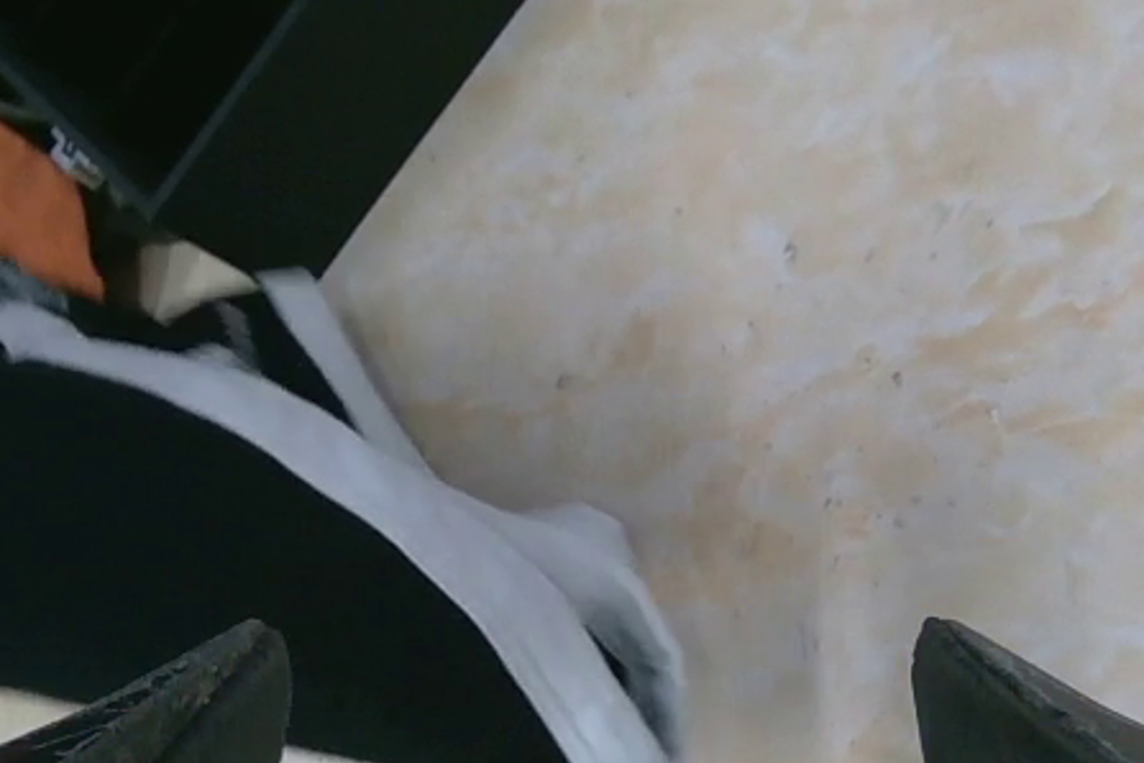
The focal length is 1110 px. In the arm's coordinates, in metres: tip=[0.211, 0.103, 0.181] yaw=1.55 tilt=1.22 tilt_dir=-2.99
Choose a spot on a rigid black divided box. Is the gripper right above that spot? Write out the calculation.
Rigid black divided box: at (195, 1)
Going straight down, the gripper lands at: (889, 746)
Offset right in the image ≈ -0.233 m
Offset up in the image ≈ 0.284 m
Image right, in the arm's axes = (cos(yaw), sin(yaw)) = (cos(1.55), sin(1.55)) = (0.021, 1.000)
Image up, in the arm's axes = (-sin(yaw), cos(yaw)) = (-1.000, 0.021)
Move = offset right × image right + offset up × image up = -0.233 × (0.021, 1.000) + 0.284 × (-1.000, 0.021) = (-0.289, -0.227) m
Goal = tip + move = (0.211, 0.103) + (-0.289, -0.227) = (-0.078, -0.124) m
Length of the move = √((-0.289)² + (-0.227)²) = 0.367 m
Lined up (within 0.02 m)? 0.367 ≥ 0.02, so no
